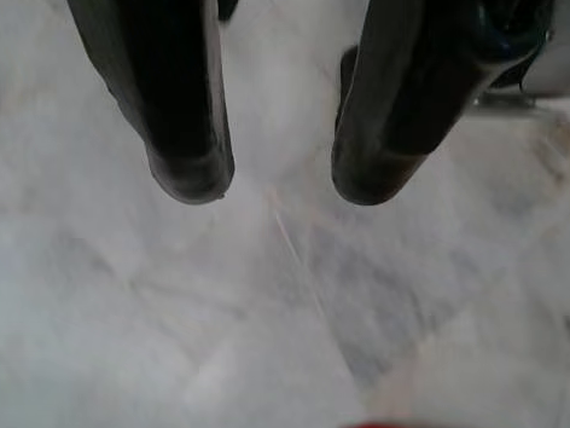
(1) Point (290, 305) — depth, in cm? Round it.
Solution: Looks like 64 cm.
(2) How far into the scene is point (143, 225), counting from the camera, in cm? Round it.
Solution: I'd say 62 cm.
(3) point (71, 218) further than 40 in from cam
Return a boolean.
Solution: false
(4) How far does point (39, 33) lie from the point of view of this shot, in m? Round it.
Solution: Approximately 0.61 m.
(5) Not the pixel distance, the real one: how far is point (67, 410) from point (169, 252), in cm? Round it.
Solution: I get 23 cm.
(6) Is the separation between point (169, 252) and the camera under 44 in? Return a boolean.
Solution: true
